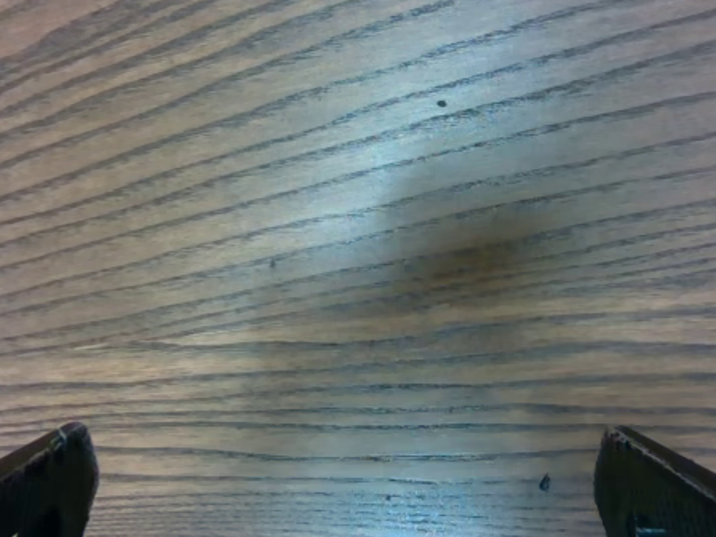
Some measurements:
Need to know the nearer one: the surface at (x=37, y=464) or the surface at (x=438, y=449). surface at (x=37, y=464)
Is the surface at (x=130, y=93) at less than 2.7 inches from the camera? No.
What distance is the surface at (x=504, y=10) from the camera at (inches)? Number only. 5
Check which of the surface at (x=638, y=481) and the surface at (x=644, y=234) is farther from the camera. surface at (x=644, y=234)
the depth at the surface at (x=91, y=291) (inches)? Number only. 6
